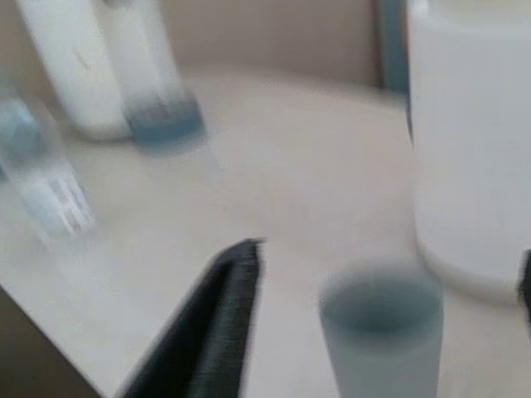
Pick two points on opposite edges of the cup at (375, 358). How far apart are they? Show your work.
Physical span: about 6.4 cm
Endpoints: (329, 358), (440, 358)
Span in pixels = 440 - 329 = 111 px
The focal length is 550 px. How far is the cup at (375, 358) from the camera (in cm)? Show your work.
Depth = focal length * physical span / span in pixels = 550 * 6.4 / 111 = 31.7 cm
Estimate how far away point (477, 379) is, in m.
0.417
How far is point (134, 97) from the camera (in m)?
0.947
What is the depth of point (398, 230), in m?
0.618
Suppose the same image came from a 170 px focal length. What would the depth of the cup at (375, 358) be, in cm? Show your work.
Depth = focal length * physical span / span in pixels = 170 * 6.4 / 111 = 9.8 cm
